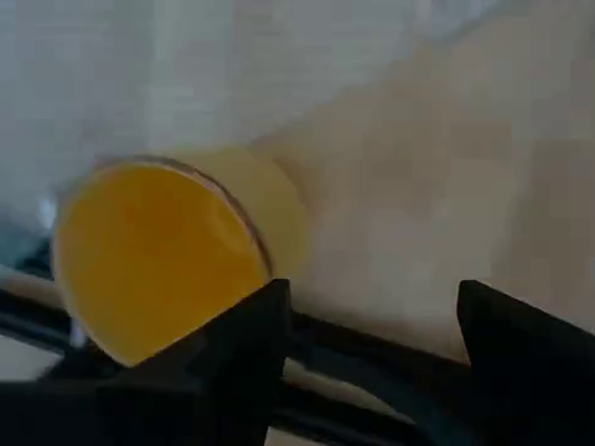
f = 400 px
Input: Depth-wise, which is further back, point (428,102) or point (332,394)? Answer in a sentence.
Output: Between point (428,102) and point (332,394), the one lying at greater depth is point (332,394).
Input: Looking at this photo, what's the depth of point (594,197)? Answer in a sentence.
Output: Looking through the camera, point (594,197) is about 18.4cm away.
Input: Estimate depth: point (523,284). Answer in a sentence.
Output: Point (523,284) appears at a camera distance of 20.5cm.
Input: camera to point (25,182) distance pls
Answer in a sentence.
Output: In this image, the depth of point (25,182) is roughly 27.6cm.
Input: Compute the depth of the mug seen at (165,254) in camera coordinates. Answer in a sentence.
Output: The estimated depth of the mug seen at (165,254) from the camera is 20.1cm.
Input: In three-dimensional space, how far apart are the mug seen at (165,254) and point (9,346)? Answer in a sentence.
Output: The mug seen at (165,254) and point (9,346) are 20.6cm apart.
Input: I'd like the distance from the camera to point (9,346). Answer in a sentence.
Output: Relative to the camera, point (9,346) sits at a depth of 31.8cm.
